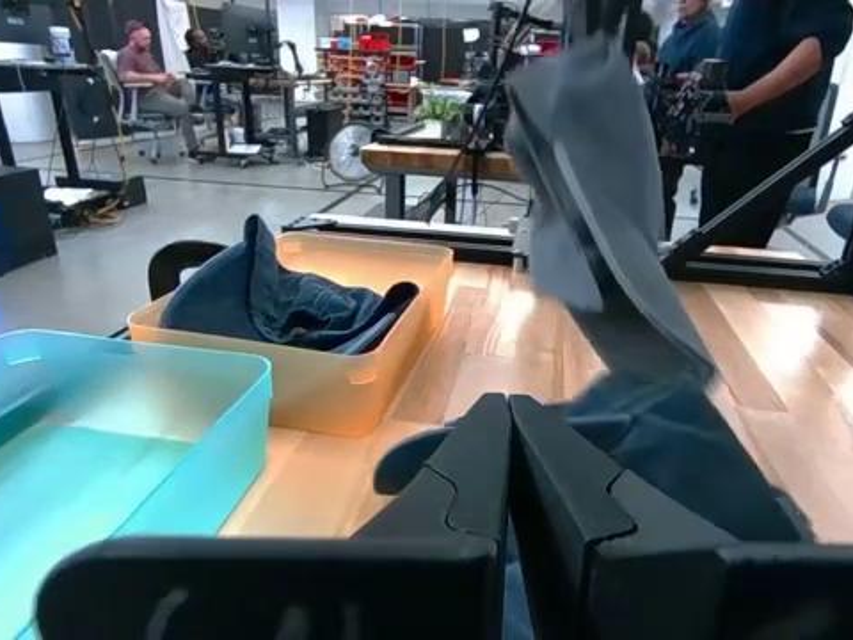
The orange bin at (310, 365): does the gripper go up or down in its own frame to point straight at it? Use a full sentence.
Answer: In the gripper's own frame, the vertical direction toward the orange bin at (310, 365) is down.
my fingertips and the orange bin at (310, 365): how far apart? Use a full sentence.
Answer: Measured at the fingertips, my distance to the orange bin at (310, 365) is 28.7cm.
